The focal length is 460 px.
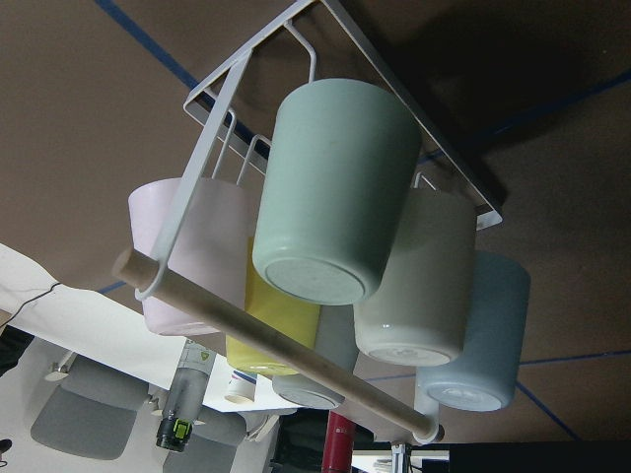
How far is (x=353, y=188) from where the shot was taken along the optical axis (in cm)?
18.7

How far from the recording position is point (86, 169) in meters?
0.42

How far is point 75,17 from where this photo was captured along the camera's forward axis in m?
0.29

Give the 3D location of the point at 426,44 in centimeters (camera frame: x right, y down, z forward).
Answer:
(6.5, -11.5, 27.1)

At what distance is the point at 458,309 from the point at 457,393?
0.07 metres

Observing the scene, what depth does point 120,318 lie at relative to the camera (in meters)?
1.00

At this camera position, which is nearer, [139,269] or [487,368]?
[139,269]

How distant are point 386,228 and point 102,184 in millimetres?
334

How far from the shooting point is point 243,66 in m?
0.27

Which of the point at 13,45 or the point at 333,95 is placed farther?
the point at 13,45

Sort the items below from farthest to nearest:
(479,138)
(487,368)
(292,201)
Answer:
(479,138) > (487,368) > (292,201)

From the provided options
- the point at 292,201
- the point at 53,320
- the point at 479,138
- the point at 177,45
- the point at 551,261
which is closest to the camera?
the point at 292,201

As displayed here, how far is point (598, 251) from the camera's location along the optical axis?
403 millimetres

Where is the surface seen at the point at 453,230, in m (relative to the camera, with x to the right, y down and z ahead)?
(0.074, -0.005, 0.246)

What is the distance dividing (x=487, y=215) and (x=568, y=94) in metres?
0.12

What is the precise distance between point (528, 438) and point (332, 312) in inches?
31.23

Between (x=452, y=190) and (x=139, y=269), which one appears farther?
(x=452, y=190)

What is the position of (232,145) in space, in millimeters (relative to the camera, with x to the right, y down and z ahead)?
(-64, -71, 349)

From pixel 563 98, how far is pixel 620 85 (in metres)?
0.03

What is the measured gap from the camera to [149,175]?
16.12 inches

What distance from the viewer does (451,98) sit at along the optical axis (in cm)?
29.9

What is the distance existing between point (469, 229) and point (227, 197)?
141 mm

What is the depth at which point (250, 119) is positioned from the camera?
0.34 m
